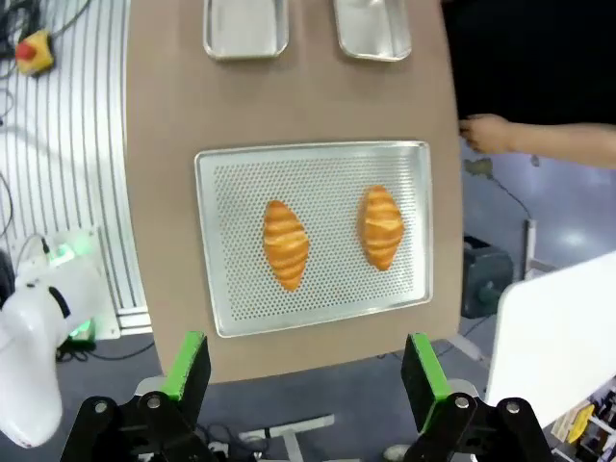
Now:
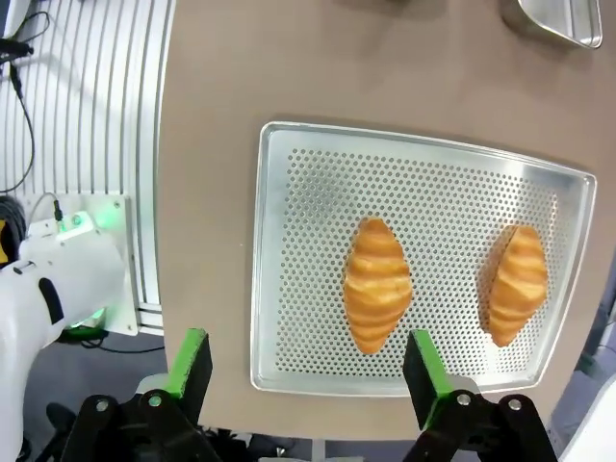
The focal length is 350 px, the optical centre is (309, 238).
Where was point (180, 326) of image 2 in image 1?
[160, 304]
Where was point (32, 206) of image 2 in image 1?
[18, 249]
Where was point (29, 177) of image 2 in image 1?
[10, 228]
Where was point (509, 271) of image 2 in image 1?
[371, 216]
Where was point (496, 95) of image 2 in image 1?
[339, 107]
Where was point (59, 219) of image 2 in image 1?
[47, 252]
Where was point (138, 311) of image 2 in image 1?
[117, 317]
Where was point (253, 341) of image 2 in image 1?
[213, 300]
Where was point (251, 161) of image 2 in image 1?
[191, 179]
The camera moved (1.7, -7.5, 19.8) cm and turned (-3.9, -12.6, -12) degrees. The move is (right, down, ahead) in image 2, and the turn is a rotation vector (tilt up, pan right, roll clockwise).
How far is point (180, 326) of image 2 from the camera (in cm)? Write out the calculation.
Match in image 1: (160, 304)
Lens distortion: too large to triangulate
Estimated depth ≈ 39.1 cm
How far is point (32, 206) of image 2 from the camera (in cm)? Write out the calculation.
Match in image 1: (18, 249)
Lens distortion: too large to triangulate
Estimated depth ≈ 48.7 cm
